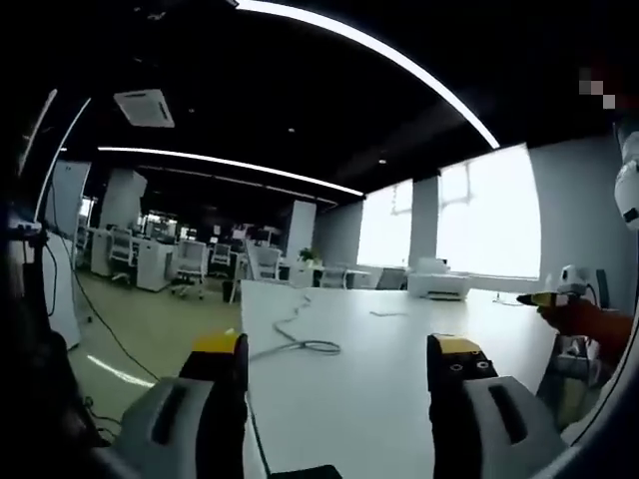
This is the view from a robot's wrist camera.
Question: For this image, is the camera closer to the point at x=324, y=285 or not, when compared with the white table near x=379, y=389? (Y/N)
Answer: N

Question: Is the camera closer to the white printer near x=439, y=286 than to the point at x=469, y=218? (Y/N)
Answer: Y

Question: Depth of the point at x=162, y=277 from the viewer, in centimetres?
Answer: roughly 252.3 cm

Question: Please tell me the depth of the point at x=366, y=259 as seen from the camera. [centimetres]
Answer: roughly 478.2 cm

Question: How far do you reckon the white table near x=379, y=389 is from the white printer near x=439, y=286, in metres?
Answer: roughly 1.142 m

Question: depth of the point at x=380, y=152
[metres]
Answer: roughly 3.261 m

